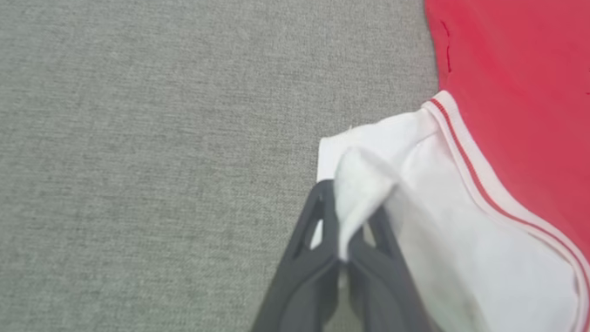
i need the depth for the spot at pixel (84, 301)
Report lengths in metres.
0.156
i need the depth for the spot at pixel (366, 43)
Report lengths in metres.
0.230
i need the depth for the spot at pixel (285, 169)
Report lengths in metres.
0.183
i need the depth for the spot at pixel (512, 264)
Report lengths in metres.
0.149
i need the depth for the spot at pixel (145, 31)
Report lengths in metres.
0.227
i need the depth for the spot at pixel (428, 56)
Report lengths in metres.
0.227
